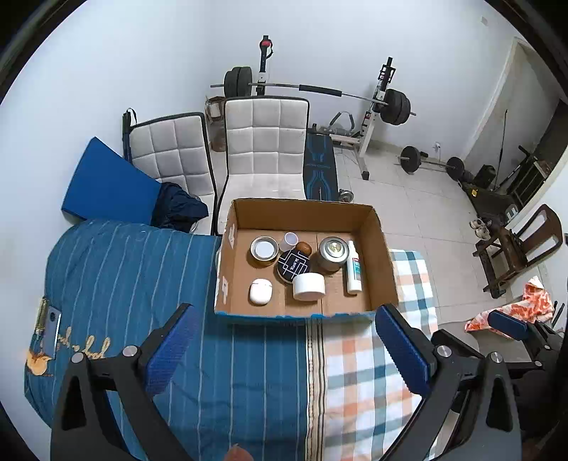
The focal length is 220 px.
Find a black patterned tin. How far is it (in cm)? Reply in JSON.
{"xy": [294, 266], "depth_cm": 46.2}
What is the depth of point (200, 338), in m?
0.39
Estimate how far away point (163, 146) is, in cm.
77.5
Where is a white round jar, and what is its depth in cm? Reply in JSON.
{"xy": [309, 286], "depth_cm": 41.0}
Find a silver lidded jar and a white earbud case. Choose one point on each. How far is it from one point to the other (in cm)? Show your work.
Silver lidded jar: at (265, 251), depth ≈ 48.0 cm
White earbud case: at (260, 292), depth ≈ 43.2 cm
Gap across the image ≈ 8.1 cm
Depth gap = 48.0 - 43.2 = 4.8 cm
Total distance = √(gap across the image² + depth gap²) = √(8.1² + 4.8²) = 9.4 cm
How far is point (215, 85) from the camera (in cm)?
133.4
